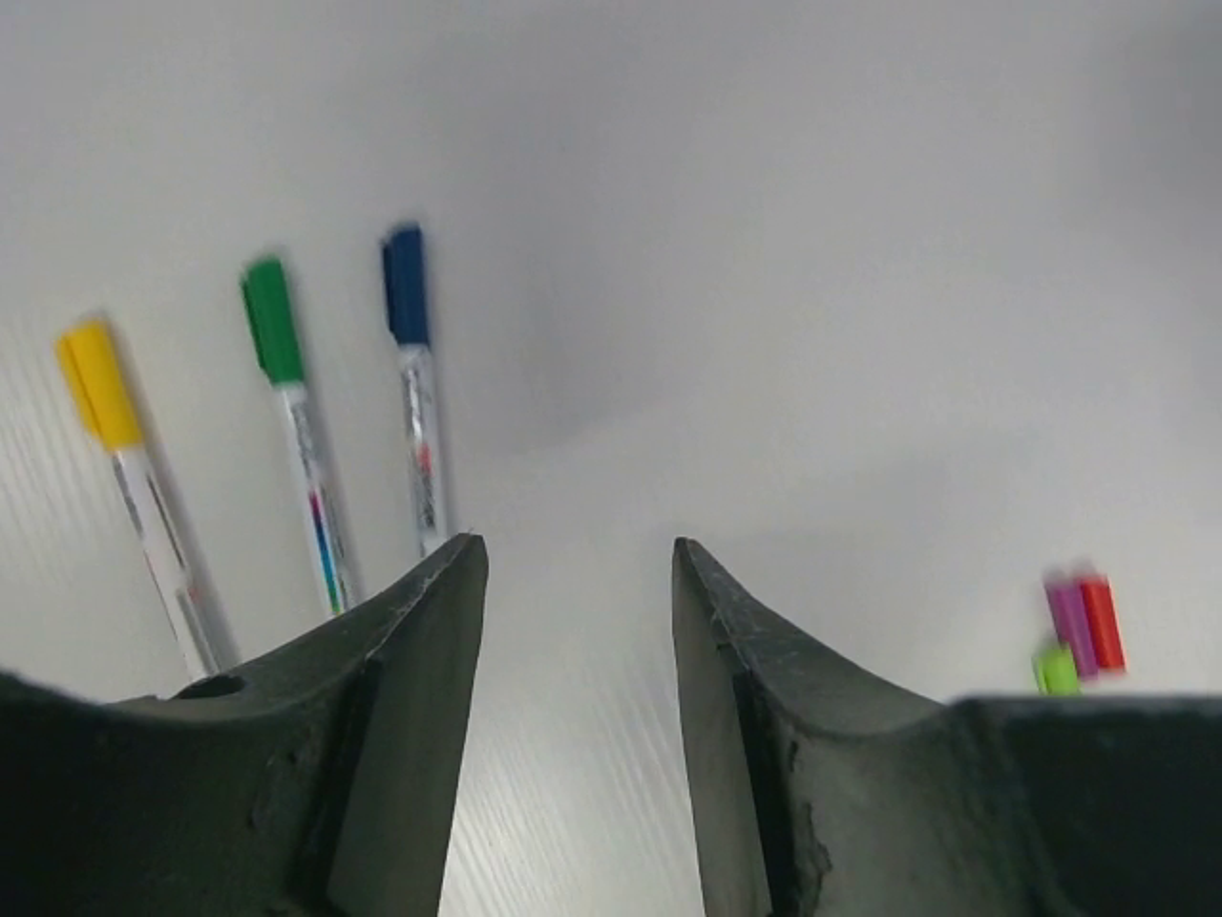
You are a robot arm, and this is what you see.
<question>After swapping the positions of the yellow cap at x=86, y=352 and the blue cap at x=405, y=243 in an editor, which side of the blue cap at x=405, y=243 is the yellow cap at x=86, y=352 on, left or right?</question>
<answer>Right</answer>
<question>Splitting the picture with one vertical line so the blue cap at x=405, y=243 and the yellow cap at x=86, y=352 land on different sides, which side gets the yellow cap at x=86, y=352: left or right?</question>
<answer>Left</answer>
